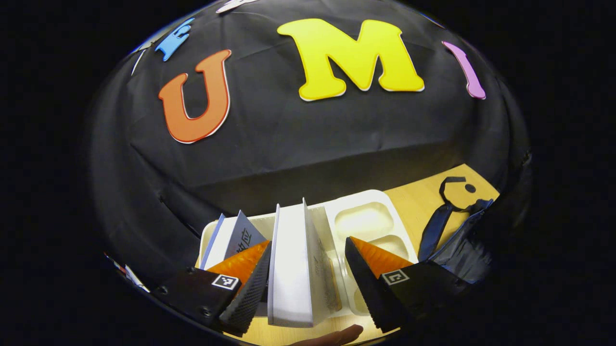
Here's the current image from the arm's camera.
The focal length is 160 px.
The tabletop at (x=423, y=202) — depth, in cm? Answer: 36.5
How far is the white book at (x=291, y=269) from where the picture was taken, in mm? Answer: 100
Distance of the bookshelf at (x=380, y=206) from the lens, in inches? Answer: 8.5
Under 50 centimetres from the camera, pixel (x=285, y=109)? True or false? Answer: True.
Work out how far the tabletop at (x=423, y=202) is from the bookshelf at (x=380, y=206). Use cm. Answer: 28.9
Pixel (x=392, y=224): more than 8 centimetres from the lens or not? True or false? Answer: True.
